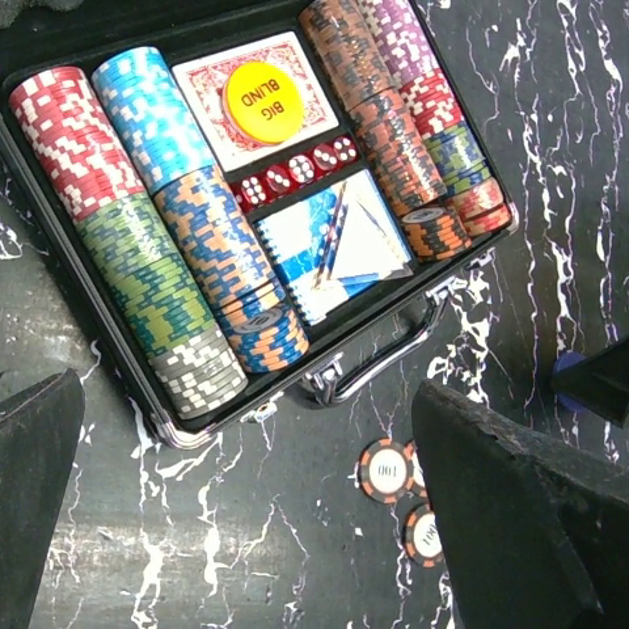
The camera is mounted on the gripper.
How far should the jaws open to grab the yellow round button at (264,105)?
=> roughly 4.9 centimeters
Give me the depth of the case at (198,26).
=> roughly 30.5 centimeters
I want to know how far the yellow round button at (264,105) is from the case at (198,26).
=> roughly 5.4 centimeters
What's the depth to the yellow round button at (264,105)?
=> roughly 32.1 centimeters
